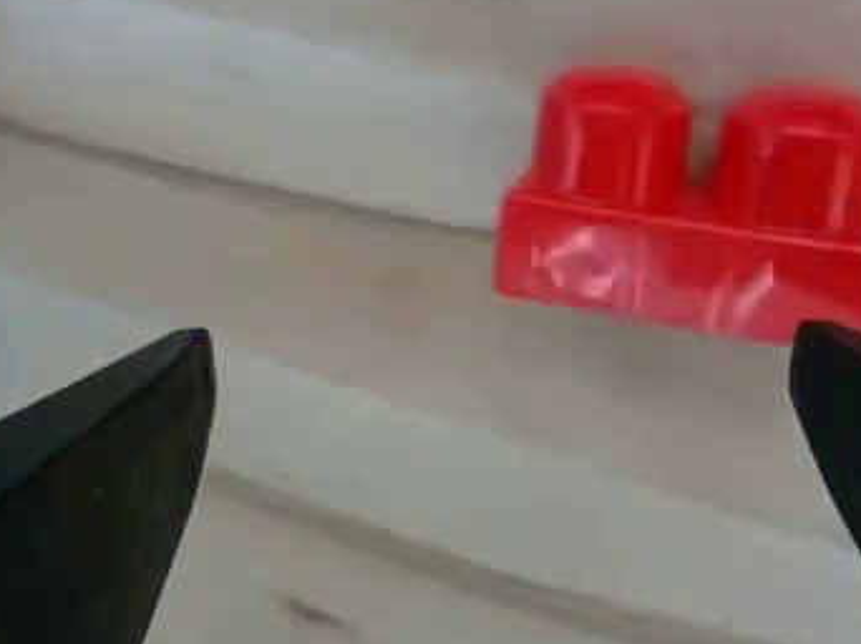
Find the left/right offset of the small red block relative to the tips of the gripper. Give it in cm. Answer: right: 3.2 cm
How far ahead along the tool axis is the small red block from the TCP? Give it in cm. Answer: 3.6 cm
